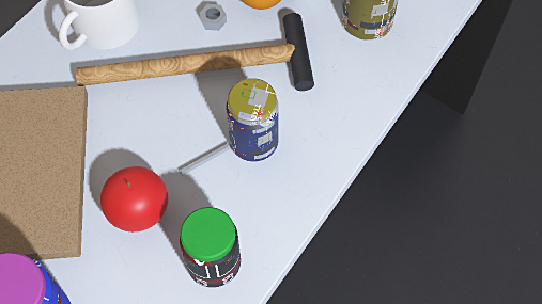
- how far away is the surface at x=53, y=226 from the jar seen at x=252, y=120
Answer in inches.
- The distance of the jar seen at x=252, y=120 from the surface at x=53, y=226 is about 10.5 inches.
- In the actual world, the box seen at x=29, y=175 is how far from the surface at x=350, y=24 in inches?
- A straight line from the box seen at x=29, y=175 to the surface at x=350, y=24 would be 17.9 inches long.
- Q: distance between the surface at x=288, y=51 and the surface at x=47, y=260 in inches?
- The actual distance between the surface at x=288, y=51 and the surface at x=47, y=260 is close to 15.6 inches.
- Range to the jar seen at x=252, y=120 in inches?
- The jar seen at x=252, y=120 appears at a camera distance of 36.7 inches.
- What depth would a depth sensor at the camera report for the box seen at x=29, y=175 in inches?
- The estimated depth of the box seen at x=29, y=175 from the camera is 39.5 inches.
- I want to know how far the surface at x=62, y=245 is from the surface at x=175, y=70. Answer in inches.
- The segment joining the surface at x=62, y=245 and the surface at x=175, y=70 has a length of 10.5 inches.
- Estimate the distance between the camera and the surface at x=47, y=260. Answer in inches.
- The scene depth at the surface at x=47, y=260 is 38.6 inches.
